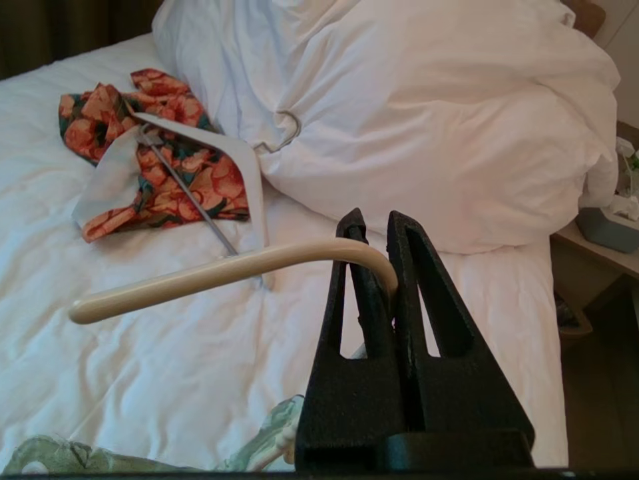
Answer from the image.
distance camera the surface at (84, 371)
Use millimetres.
Roughly 509 mm from the viewpoint.
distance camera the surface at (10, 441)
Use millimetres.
Roughly 439 mm from the viewpoint.
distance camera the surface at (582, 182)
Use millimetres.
Roughly 905 mm from the viewpoint.
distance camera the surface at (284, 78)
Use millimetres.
Roughly 771 mm from the viewpoint.
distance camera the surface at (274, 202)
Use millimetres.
Roughly 817 mm from the viewpoint.
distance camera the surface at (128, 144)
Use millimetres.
Roughly 767 mm from the viewpoint.
